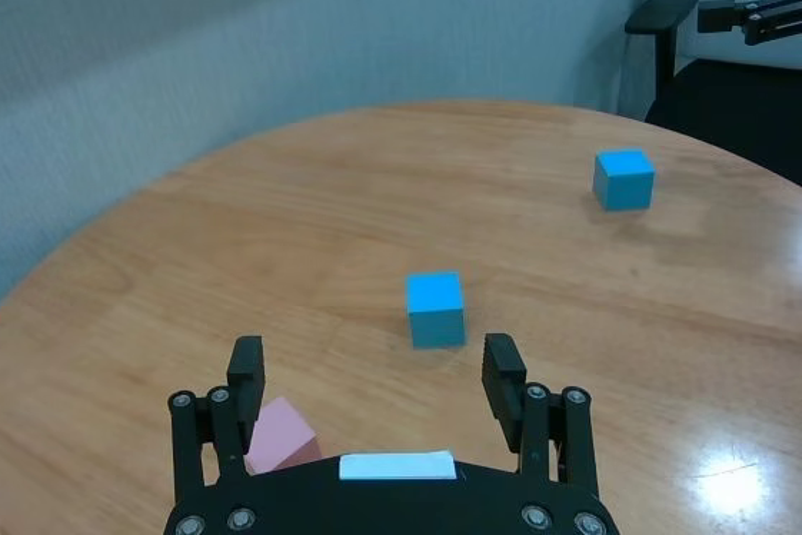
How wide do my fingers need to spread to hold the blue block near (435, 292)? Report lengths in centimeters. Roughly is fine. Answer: 3 cm
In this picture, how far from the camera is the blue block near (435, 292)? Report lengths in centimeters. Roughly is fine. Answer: 31 cm
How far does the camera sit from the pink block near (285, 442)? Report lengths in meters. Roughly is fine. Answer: 0.25 m
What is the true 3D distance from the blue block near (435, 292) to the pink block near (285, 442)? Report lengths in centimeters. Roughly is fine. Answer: 12 cm
